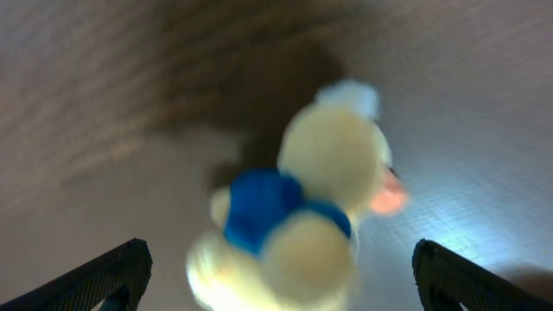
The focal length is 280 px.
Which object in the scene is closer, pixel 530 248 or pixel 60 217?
pixel 530 248

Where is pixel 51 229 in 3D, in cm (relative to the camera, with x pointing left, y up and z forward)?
(16.8, -5.4, 20.6)

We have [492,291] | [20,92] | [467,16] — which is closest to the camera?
[492,291]

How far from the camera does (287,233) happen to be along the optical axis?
3.64 inches

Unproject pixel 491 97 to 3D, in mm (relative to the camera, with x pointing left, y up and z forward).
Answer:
(-104, 29, 136)

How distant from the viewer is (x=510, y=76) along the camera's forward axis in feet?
0.434

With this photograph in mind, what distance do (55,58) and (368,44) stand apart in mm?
187

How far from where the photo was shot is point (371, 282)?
0.169 m

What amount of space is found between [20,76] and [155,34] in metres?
0.102

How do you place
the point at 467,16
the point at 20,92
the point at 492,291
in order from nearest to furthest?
the point at 492,291
the point at 467,16
the point at 20,92

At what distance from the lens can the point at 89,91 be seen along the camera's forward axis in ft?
0.571

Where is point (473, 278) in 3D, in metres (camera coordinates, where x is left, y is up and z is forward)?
(-0.049, -0.031, 0.070)

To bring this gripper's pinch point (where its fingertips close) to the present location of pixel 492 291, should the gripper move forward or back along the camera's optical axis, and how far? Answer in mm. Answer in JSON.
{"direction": "back", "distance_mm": 31}

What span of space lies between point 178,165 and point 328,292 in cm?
12.4

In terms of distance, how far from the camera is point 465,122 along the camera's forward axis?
0.461 ft

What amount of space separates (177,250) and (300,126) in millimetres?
130

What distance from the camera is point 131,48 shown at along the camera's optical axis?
6.41 inches

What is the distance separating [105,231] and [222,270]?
0.128 meters

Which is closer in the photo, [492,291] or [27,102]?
[492,291]

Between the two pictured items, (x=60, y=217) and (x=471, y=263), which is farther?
(x=60, y=217)

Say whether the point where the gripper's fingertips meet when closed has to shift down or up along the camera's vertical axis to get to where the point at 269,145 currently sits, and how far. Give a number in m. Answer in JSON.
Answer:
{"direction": "up", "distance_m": 0.040}

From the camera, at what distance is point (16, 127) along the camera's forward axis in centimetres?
19.1

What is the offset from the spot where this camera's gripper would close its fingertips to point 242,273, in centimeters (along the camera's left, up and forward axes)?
(1.4, -1.4, 1.9)

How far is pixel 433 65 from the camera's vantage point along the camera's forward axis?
0.450ft

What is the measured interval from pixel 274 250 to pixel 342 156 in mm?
43

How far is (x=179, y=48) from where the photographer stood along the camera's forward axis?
0.158m

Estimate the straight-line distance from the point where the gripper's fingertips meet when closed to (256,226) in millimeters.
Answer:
23
